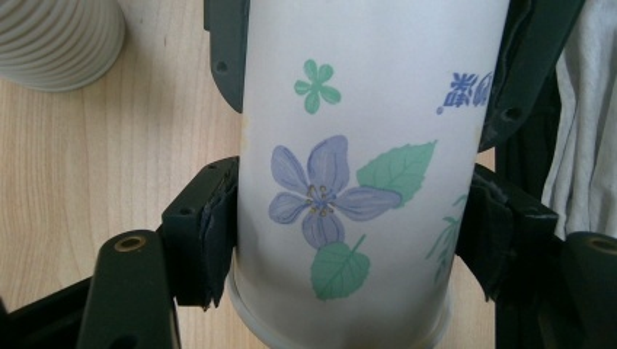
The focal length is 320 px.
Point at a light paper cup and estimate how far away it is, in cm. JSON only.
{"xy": [368, 69], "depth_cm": 5.6}
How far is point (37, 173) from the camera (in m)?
0.169
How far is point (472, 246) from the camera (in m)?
0.085
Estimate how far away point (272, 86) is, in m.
0.063
